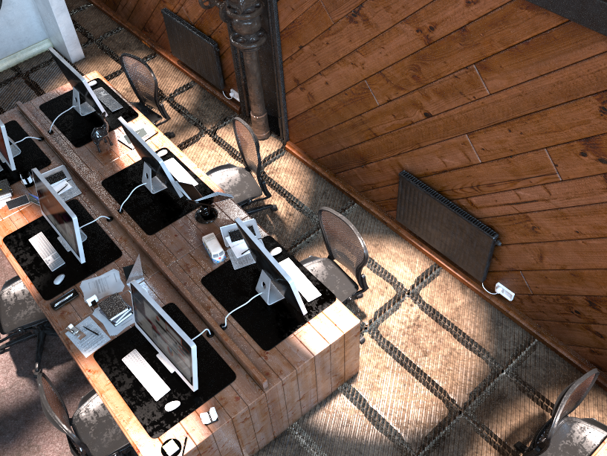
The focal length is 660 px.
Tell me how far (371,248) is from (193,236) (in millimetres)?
1712

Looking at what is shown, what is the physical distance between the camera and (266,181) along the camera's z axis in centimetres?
678

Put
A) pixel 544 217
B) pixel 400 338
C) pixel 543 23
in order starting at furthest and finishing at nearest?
pixel 400 338
pixel 544 217
pixel 543 23

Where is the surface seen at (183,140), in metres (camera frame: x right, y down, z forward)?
(-1.32, -0.96, 7.25)

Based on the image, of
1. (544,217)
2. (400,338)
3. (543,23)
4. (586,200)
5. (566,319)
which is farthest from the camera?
(400,338)

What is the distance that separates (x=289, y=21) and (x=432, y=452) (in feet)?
12.3

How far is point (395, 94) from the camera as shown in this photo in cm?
522

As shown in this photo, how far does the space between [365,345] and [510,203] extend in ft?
5.42

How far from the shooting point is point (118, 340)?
475 cm

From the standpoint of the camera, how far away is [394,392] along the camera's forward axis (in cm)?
518

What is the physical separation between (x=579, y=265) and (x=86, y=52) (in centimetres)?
658

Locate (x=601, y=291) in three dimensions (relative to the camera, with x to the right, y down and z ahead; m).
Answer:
(2.10, 0.45, 4.64)

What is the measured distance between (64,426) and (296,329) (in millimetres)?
1657

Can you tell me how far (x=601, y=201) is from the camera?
4201 mm

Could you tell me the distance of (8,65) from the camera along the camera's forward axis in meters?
8.30

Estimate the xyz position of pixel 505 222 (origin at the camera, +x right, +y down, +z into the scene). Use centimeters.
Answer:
(154, -5, 503)

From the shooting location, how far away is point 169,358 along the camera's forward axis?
4442 mm

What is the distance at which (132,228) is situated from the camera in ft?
17.9

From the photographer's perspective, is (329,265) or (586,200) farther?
(329,265)

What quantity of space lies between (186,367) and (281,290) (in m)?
0.85

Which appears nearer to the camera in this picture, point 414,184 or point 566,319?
point 566,319

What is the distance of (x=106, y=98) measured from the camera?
21.6 ft

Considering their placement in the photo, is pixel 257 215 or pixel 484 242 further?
pixel 257 215
